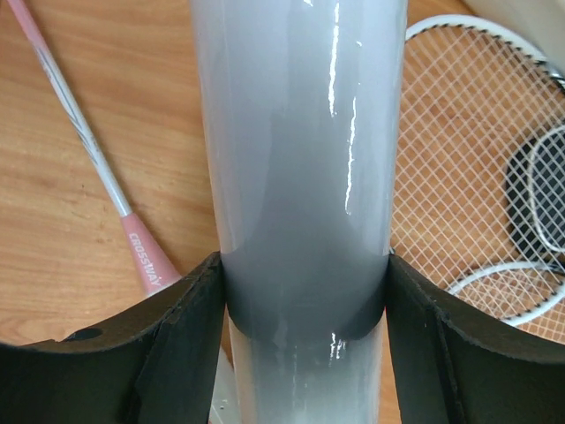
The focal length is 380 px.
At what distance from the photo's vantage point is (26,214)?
219 mm

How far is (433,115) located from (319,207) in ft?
0.709

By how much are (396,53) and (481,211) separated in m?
0.238

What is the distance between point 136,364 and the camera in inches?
2.55

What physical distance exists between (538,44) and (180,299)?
30.2 cm

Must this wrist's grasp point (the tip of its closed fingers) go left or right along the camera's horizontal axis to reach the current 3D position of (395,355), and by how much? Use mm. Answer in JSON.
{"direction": "right", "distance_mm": 25}

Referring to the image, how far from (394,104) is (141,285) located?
0.622 ft

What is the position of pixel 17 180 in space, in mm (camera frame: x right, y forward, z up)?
(-143, 216, 17)

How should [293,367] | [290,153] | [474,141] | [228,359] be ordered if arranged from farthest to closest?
1. [474,141]
2. [228,359]
3. [293,367]
4. [290,153]

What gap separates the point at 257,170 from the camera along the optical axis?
10.3 cm

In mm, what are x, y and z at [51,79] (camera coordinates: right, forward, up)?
(-122, 211, 70)

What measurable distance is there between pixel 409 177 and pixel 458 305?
7.83 inches

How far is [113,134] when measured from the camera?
227 mm

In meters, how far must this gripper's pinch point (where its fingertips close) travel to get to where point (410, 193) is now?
0.159

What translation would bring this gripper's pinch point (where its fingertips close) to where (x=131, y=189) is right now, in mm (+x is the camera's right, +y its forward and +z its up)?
(-98, 82, 32)

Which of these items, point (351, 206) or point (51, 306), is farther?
point (51, 306)

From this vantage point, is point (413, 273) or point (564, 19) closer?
point (413, 273)

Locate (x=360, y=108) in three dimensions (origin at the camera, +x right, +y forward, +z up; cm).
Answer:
(2.0, 9.8, 2.7)

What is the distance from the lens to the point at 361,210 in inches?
4.27

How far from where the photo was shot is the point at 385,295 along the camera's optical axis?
13.2 centimetres

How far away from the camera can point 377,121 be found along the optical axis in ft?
0.334

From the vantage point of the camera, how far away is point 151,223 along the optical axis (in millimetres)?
235

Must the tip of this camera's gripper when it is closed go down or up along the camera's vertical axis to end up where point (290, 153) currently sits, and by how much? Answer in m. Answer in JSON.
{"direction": "up", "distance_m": 0.034}

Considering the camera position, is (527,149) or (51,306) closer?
(51,306)

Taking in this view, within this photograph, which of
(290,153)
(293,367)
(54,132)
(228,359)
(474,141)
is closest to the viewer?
(290,153)

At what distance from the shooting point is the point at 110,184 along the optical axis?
0.219 m

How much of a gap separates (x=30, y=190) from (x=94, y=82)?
0.227ft
